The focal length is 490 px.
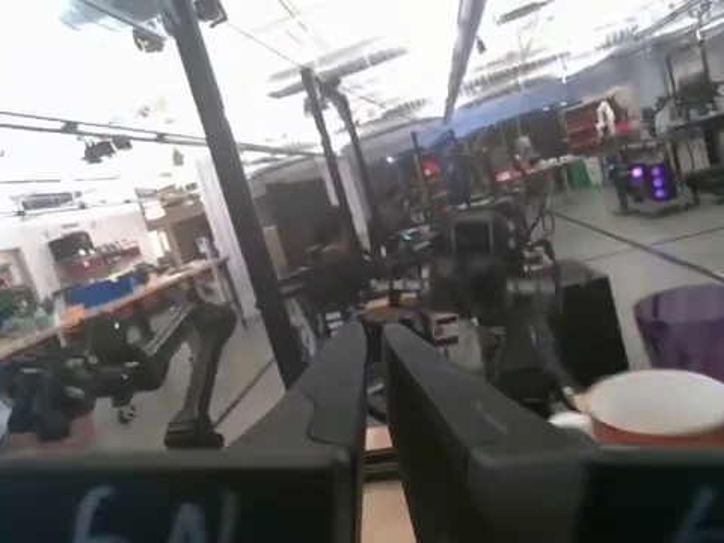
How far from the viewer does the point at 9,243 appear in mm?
3785

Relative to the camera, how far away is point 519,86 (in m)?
4.796

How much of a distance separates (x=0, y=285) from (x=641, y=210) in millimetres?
5944

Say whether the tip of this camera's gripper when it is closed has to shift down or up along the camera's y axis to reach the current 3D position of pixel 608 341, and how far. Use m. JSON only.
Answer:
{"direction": "down", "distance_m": 0.302}

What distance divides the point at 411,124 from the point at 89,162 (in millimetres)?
3013

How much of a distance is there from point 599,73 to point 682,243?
182.1 cm

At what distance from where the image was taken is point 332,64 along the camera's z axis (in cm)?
448.9

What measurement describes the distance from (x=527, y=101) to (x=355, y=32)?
1782mm

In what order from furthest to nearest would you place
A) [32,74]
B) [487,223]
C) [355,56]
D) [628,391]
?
[355,56] > [32,74] > [487,223] > [628,391]

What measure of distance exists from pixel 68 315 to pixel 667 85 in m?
5.779

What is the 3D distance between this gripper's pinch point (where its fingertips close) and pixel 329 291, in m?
2.277

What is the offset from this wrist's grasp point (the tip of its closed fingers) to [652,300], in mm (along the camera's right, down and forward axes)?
(254, 7, 341)

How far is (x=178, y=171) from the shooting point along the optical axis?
476.6 centimetres

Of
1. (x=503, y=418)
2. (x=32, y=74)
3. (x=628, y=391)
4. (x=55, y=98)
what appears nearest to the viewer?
(x=503, y=418)

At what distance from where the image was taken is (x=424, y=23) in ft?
14.663

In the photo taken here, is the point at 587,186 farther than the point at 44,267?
Yes

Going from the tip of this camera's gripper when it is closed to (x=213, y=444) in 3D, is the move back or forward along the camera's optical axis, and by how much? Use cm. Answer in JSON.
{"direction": "forward", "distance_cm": 80.6}

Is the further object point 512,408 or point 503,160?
point 503,160

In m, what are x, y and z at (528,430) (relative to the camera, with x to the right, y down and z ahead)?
(0.022, 0.021, 0.066)

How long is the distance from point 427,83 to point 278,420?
4.968m

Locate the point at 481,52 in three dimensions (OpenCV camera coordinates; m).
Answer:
(1.138, -2.101, 4.757)

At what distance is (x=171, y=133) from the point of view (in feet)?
15.304

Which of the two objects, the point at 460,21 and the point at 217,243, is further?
the point at 217,243

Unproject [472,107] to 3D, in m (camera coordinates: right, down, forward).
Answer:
(1.061, -1.581, 4.806)

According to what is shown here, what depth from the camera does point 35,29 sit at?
2.697 meters

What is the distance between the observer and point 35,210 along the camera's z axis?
395.4cm

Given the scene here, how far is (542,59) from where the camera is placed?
4.775 m
